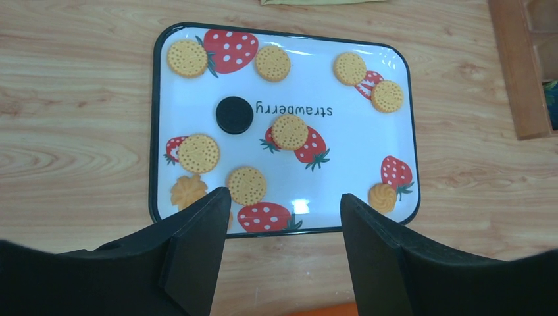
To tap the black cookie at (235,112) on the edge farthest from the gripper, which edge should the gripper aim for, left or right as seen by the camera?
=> Left.
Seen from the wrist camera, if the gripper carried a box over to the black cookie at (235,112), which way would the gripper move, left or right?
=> Left.
